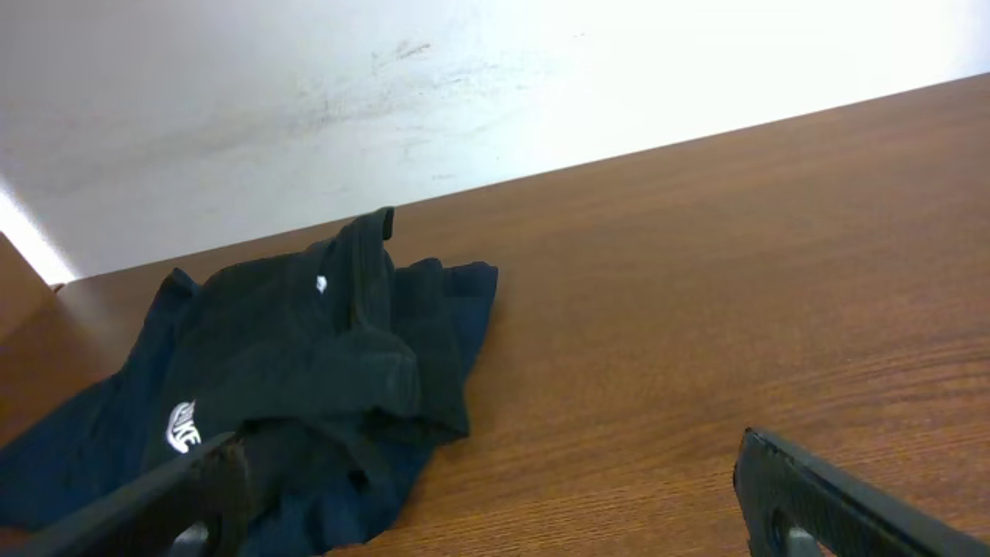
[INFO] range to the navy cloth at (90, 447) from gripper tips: 34.7 centimeters
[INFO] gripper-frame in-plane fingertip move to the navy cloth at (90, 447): left 25.8 centimeters, down 16.3 centimeters
